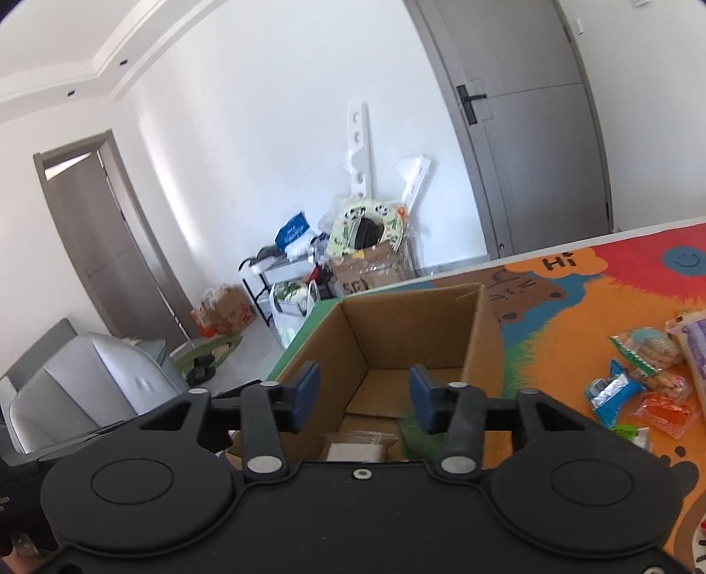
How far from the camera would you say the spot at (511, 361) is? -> 31.3 cm
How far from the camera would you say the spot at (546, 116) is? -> 139.2 cm
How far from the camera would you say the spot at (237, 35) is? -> 150.5 cm
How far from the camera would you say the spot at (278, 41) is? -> 150.3 cm
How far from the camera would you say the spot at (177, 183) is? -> 214.0 cm
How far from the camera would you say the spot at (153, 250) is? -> 222.9 cm
